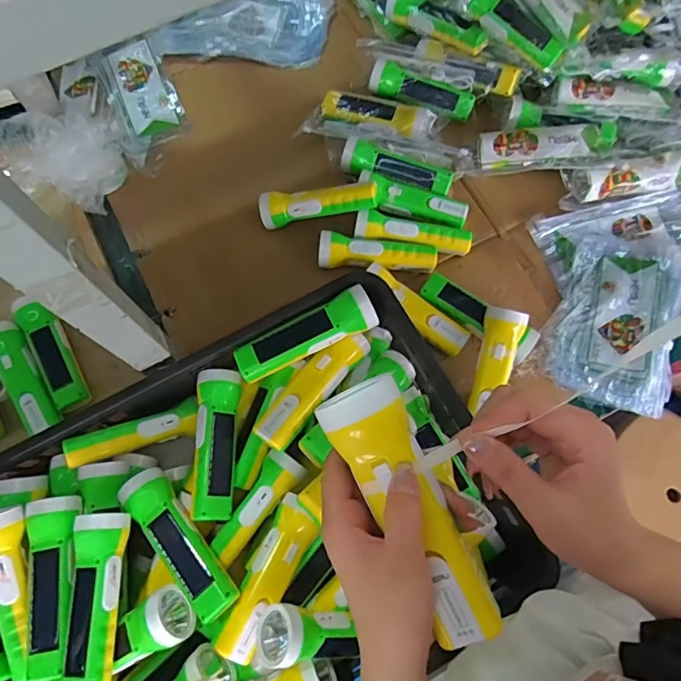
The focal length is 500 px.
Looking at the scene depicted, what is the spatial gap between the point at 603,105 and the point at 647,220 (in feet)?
0.629

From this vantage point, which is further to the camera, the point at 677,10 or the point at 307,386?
the point at 677,10

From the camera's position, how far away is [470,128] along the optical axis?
822 millimetres

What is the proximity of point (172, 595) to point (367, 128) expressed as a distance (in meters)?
0.685

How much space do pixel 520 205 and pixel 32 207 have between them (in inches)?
26.43

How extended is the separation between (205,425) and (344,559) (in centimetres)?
31.6

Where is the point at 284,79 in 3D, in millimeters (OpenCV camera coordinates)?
(-93, -440, 839)

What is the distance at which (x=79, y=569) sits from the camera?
0.496m

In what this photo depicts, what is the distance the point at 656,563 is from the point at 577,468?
73 mm

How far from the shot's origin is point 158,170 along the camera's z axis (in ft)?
2.568

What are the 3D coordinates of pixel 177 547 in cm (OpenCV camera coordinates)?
(-17.2, 21.8, 52.5)

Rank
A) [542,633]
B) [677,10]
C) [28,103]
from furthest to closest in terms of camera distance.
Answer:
[677,10]
[28,103]
[542,633]

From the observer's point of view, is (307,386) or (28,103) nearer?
(307,386)

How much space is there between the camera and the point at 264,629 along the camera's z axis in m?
0.486

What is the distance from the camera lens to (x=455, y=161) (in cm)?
75.8

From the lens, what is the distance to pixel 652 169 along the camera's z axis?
74.4 cm

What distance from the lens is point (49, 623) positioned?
489 mm

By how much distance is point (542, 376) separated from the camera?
27.20 inches

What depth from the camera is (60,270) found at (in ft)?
1.143

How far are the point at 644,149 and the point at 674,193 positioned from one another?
0.083 m

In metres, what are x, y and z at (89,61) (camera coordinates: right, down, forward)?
(-0.431, -0.480, 0.858)

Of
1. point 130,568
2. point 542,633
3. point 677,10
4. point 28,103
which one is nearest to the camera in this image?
point 542,633
